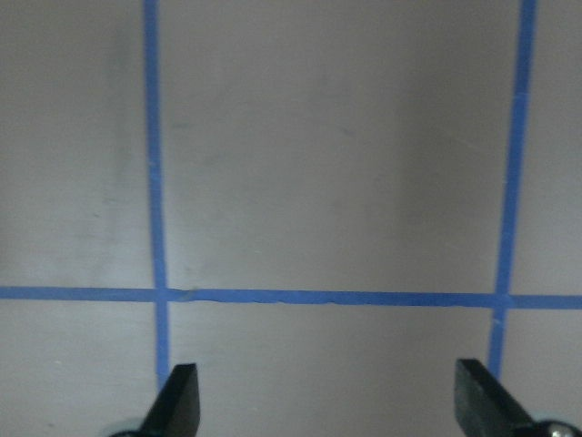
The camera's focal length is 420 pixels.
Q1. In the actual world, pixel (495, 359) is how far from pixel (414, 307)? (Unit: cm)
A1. 6.9 cm

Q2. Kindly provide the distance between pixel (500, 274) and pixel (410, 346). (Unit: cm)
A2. 8.0 cm

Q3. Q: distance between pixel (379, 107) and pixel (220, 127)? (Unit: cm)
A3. 10.7 cm

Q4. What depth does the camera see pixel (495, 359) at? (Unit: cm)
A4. 30.0 cm

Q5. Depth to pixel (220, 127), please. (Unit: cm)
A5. 28.7 cm

